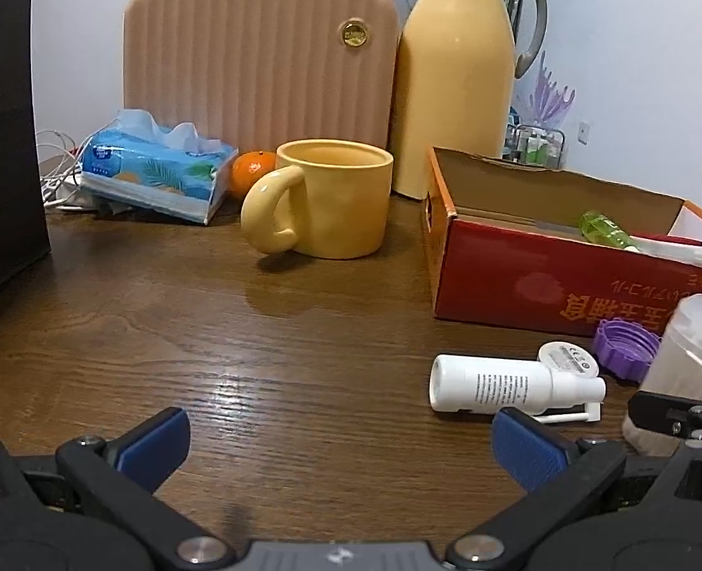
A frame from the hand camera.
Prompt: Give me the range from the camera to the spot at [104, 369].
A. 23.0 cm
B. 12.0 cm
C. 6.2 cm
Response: A

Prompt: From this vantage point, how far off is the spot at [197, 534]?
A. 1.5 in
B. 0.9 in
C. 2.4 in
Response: C

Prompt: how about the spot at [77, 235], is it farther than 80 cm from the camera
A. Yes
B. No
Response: B

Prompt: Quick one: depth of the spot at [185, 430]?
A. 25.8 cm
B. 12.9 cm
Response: B

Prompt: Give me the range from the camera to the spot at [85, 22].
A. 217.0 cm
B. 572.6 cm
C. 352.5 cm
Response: A

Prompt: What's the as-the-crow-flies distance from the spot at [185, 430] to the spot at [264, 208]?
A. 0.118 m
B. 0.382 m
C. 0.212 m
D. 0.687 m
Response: C

